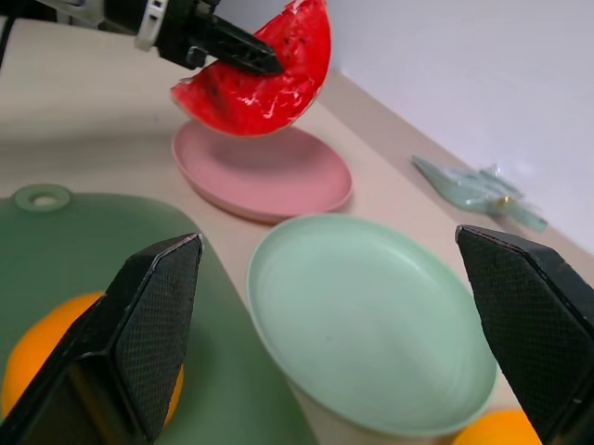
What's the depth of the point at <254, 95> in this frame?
In this image, the depth of the point at <254, 95> is roughly 333 mm.

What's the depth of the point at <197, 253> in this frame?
In this image, the depth of the point at <197, 253> is roughly 98 mm.

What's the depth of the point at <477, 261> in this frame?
In this image, the depth of the point at <477, 261> is roughly 92 mm.

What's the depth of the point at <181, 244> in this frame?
In this image, the depth of the point at <181, 244> is roughly 88 mm.

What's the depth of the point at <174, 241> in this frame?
In this image, the depth of the point at <174, 241> is roughly 88 mm.

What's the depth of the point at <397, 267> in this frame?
In this image, the depth of the point at <397, 267> is roughly 347 mm.

